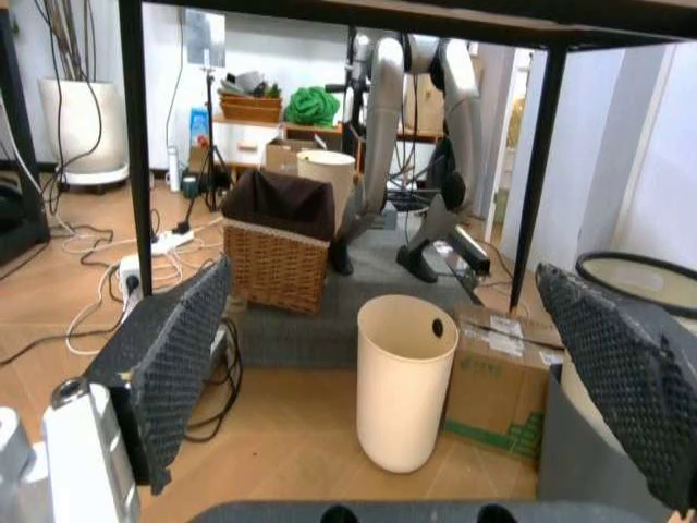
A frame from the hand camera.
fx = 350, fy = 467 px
depth reading for the point at (591, 466) (cm): 60.7
point-to-point distance the cream bucket at pixel (404, 379)–the point at (649, 159) (cm): 99.3
the point at (649, 159) rearward offset from the cream bucket at pixel (404, 379) (cm): 37.2
